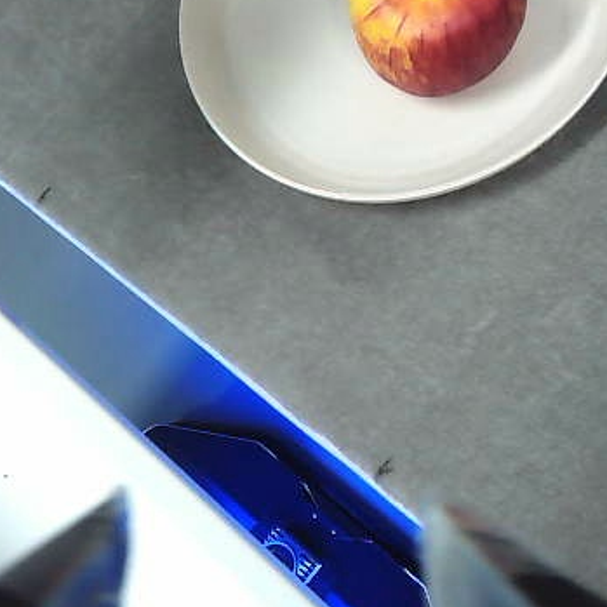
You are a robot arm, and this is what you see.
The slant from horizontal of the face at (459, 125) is 1°.
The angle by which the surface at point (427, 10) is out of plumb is 62°.
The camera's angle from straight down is 22°.
